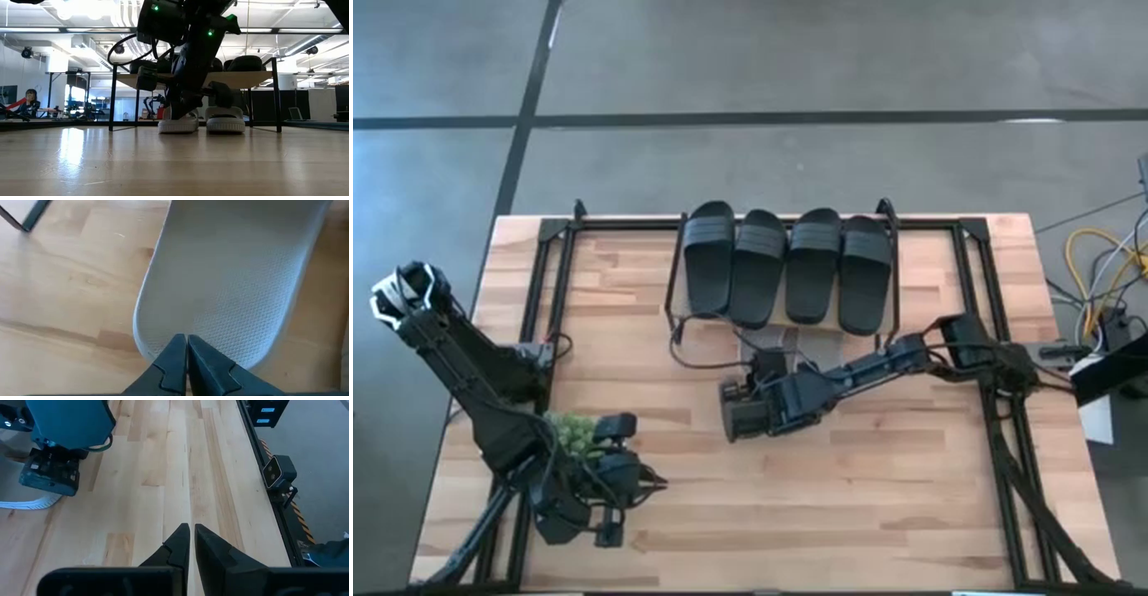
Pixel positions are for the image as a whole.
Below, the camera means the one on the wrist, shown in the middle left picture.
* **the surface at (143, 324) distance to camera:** 5.1 inches.
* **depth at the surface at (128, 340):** 5.7 inches.
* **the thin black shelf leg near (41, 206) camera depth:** 8.0 inches.
